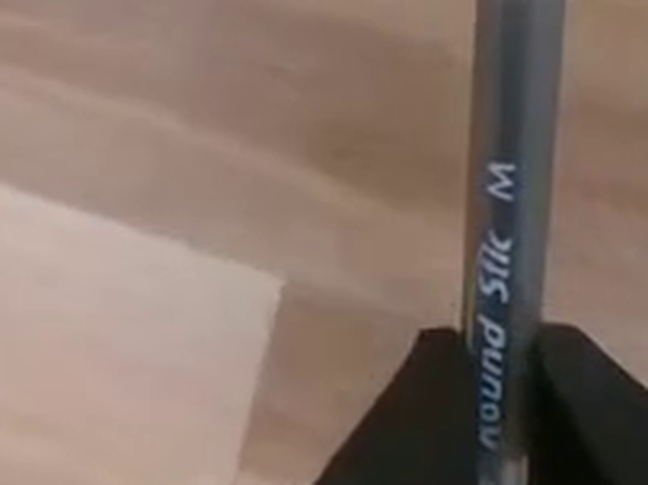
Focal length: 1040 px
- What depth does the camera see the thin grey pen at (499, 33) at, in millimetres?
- Around 94 millimeters
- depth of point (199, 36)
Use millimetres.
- Around 133 millimeters
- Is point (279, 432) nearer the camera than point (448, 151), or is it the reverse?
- Point (448, 151)
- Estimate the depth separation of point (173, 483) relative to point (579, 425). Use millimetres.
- Around 82 millimeters
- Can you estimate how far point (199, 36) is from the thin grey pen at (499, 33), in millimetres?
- Around 51 millimeters
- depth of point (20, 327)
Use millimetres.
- Around 156 millimeters
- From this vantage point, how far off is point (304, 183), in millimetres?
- Around 137 millimeters
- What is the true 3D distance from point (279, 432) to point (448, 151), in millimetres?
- Around 49 millimeters
